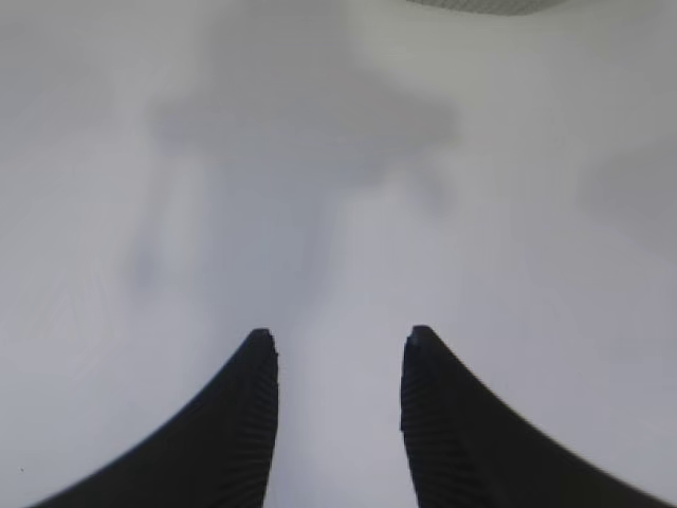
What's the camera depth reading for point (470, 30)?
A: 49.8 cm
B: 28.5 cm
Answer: B
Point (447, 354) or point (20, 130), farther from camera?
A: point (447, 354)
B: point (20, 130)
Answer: B
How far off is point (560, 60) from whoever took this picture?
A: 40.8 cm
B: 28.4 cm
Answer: B
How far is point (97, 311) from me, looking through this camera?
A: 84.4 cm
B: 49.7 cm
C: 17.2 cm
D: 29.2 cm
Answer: D
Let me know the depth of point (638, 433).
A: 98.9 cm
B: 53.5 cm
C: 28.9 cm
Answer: C
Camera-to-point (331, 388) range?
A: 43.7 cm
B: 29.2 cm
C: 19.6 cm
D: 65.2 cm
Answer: B
